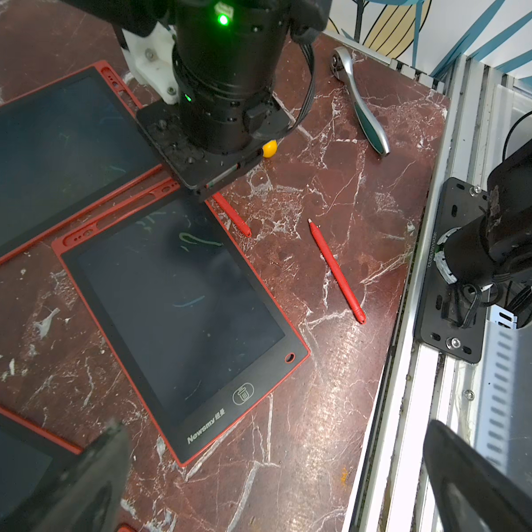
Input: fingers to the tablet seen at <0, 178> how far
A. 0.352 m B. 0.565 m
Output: A. 0.352 m
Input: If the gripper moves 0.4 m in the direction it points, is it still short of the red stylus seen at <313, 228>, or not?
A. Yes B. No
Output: B. No
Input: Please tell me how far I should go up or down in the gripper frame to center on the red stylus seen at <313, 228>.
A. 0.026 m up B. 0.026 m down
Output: B. 0.026 m down
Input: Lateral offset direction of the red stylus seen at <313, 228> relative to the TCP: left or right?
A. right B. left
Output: A. right
